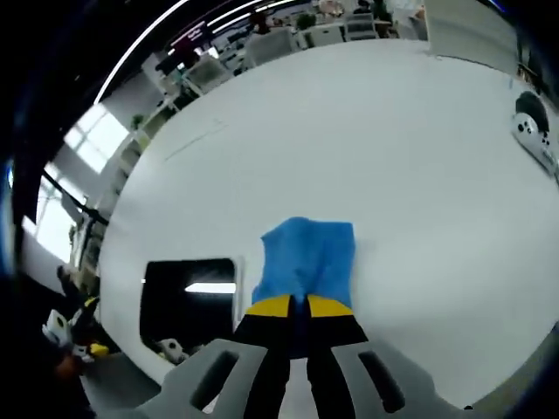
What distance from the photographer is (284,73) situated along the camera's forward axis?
484 millimetres

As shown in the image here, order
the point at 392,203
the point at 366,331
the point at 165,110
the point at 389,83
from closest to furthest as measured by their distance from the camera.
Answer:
the point at 366,331, the point at 392,203, the point at 389,83, the point at 165,110

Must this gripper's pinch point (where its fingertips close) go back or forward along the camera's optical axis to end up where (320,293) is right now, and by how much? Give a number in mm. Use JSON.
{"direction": "back", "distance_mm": 25}

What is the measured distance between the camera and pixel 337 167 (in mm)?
211

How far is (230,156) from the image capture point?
0.312 metres

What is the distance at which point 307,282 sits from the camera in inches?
4.19

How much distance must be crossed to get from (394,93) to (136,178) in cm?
92.1

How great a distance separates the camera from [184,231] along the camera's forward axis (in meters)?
0.261

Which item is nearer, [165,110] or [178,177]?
[178,177]

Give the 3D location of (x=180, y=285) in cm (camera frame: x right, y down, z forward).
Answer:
(-14.8, 9.9, 20.6)

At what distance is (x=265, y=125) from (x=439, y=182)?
0.999ft

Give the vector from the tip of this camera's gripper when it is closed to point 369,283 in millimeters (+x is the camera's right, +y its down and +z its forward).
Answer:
(58, 5, 10)

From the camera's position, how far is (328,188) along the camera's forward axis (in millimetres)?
201

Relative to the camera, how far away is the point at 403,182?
0.169m

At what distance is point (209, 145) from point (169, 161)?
19.8 cm

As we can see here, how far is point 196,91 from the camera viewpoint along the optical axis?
5.117 ft

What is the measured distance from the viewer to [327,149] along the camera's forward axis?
23.3cm

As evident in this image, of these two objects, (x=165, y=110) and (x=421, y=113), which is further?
(x=165, y=110)

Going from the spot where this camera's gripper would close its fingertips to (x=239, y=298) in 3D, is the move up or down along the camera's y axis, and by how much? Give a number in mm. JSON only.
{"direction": "down", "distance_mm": 34}

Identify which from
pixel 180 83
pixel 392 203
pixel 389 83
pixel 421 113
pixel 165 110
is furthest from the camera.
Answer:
pixel 165 110

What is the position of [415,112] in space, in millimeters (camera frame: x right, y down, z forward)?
(203, -162, 210)

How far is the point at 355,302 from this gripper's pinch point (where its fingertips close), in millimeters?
49

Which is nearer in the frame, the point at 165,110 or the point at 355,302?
the point at 355,302

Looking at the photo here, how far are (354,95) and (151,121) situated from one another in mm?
4222

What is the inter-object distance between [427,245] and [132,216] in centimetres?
66.5

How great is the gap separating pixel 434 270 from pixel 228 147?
37.6 centimetres

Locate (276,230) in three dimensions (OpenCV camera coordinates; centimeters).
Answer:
(-0.8, 1.2, 12.9)
